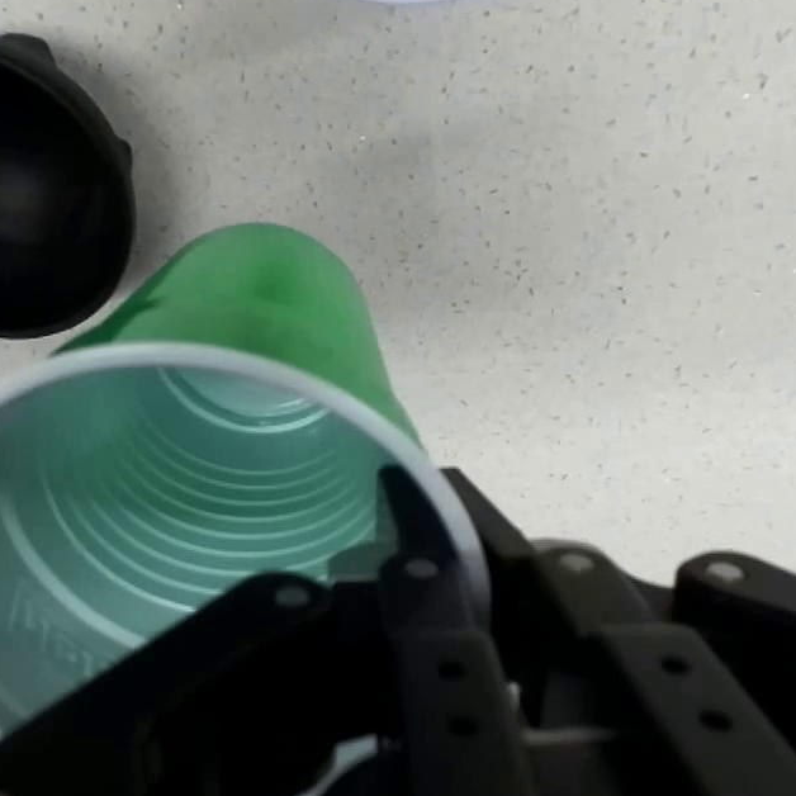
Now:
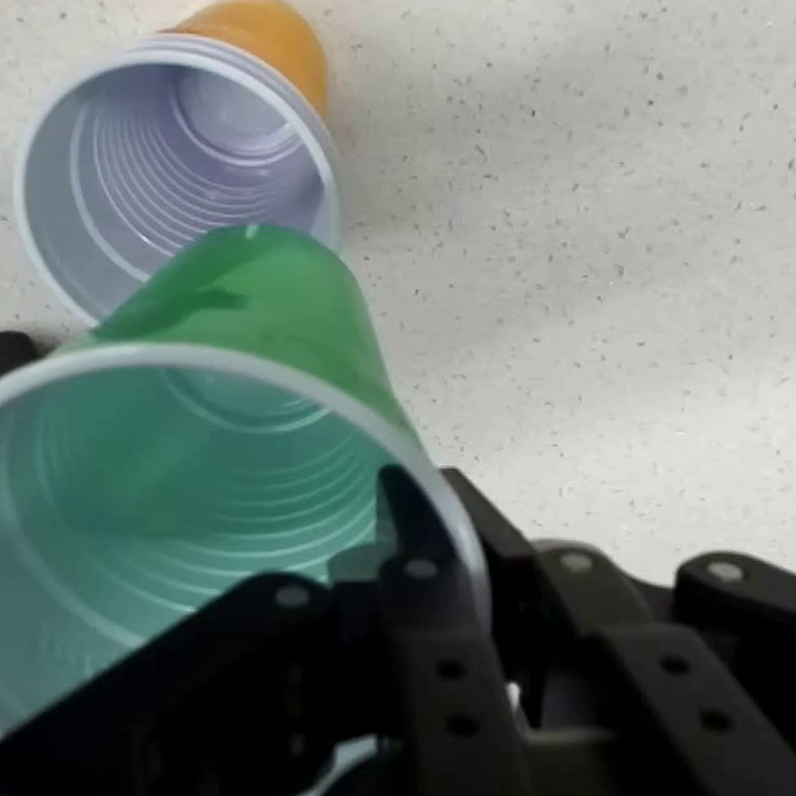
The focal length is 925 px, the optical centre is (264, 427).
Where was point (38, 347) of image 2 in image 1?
[56, 66]
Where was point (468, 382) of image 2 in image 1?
[549, 198]
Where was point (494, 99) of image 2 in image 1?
out of view
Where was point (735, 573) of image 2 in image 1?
on the gripper
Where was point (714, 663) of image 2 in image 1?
on the gripper
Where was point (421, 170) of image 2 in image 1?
out of view
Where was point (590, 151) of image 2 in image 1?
out of view
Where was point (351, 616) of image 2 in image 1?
on the gripper
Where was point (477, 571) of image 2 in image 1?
on the gripper
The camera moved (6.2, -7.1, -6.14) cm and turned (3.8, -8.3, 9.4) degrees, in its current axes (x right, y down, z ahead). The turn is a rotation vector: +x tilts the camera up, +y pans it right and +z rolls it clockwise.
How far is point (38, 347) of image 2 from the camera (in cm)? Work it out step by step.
In image 1: (56, 66)
Lens distortion: small
Without the rotation = (56, 66) rotated by (-3.8, 8.3, -9.4) degrees = (147, 169)
Disparity in y = 169 - 347 = -178 px
Pixels from centre = 169 - 427 = -258 px
Depth = (focal length * move down - pixels from centre * move ahead) / disparity = (925 * (-7.1) - (-258) * (-6.14)) / (-178) = (-6567.5 - 1584.12) / (-178) = -8151.62 / (-178) = 45.8 cm
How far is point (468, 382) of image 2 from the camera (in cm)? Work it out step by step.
In image 1: (549, 198)
Lens distortion: small
Without the rotation = (549, 198) rotated by (-3.8, 8.3, -9.4) degrees = (658, 195)
Disparity in x = 658 - 468 = 190 px
Pixels from centre = 658 - 264 = 394 px
Depth = (focal length * move right - pixels from centre * move ahead) / disparity = (925 * 6.2 - 394 * (-6.14)) / 190 = (5735 - (-2419.16)) / 190 = 8154.16 / 190 = 42.9 cm
